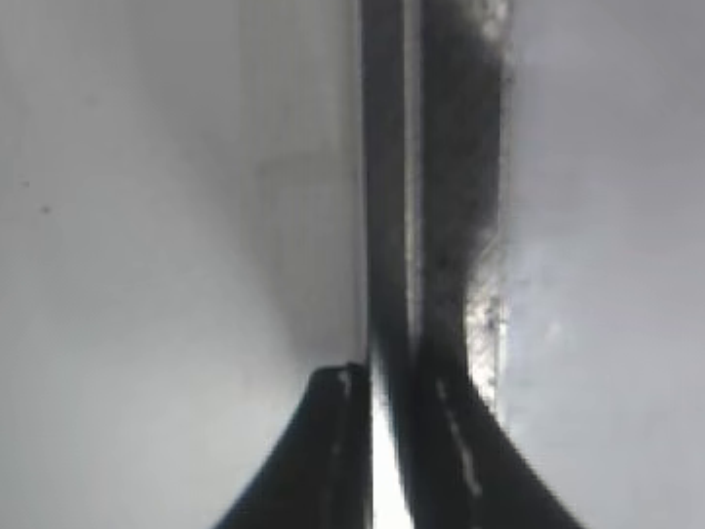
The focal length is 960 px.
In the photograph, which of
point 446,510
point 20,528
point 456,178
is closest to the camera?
point 446,510

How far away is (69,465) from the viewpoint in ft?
0.413

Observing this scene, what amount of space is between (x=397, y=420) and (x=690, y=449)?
3.8 centimetres

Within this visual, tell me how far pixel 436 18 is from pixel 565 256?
0.032 metres

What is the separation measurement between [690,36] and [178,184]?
2.29 inches

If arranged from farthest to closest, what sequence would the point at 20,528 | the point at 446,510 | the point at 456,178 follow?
the point at 20,528
the point at 456,178
the point at 446,510

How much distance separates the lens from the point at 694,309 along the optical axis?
0.380 ft

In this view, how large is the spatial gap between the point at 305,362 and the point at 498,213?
0.100 ft

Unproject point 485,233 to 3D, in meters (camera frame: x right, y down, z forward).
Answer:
(0.015, -0.004, 0.110)

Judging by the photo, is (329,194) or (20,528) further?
(20,528)

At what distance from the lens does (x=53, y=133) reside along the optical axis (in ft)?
0.347

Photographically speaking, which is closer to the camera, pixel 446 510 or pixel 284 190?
pixel 446 510

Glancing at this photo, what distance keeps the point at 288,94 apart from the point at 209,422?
45 mm

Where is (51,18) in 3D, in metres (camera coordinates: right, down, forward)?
(-0.032, -0.026, 0.100)

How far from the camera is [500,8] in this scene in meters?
0.099

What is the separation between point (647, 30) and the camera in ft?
0.328

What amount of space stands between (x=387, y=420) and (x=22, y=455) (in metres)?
0.047

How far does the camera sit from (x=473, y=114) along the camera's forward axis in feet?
0.341

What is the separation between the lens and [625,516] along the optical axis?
130mm

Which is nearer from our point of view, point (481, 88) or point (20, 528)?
point (481, 88)

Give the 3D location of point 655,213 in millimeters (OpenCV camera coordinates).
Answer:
(35, -6, 110)

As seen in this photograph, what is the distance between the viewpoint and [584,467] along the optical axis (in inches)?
4.94

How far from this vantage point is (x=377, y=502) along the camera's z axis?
127 millimetres
